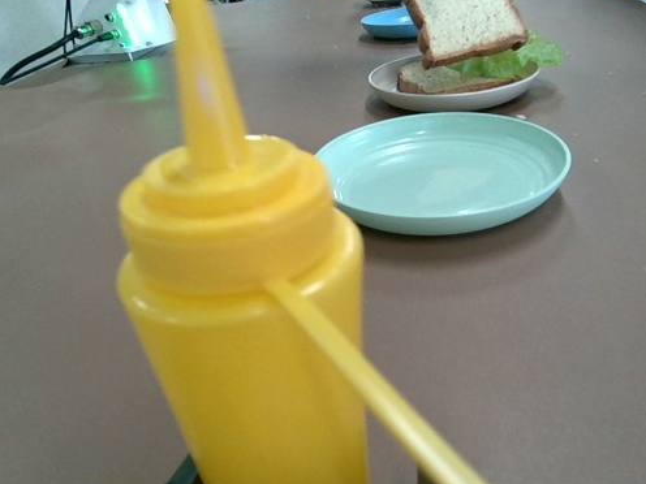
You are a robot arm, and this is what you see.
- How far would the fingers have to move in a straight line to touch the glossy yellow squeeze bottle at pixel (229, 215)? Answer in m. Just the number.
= 0.113
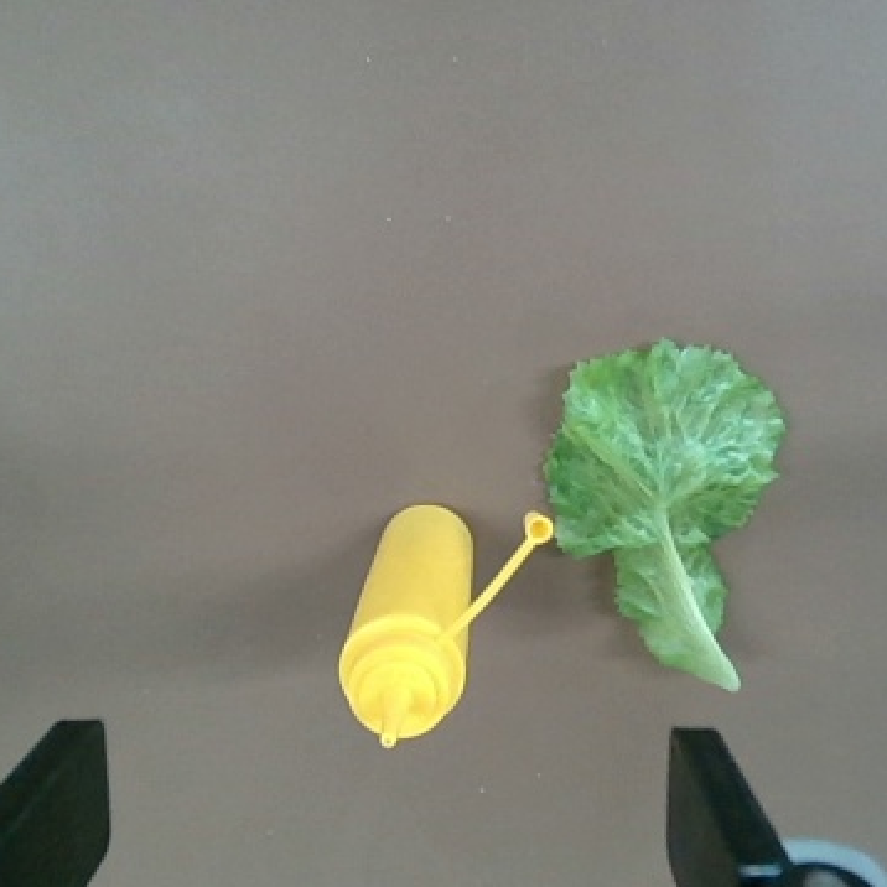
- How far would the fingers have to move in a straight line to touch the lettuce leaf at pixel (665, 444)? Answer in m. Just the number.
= 0.319
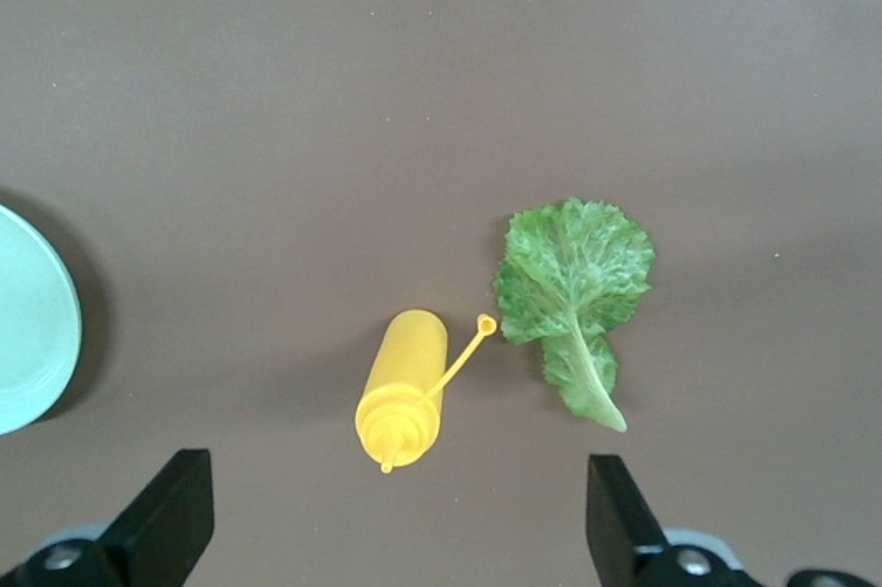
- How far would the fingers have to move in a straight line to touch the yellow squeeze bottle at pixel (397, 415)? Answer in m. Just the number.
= 0.185
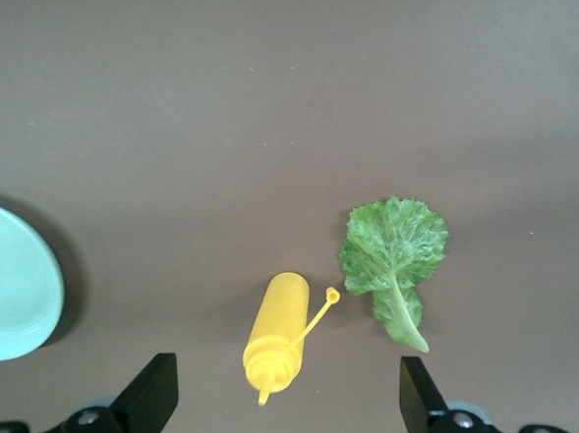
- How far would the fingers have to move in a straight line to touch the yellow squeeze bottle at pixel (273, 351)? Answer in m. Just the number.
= 0.137
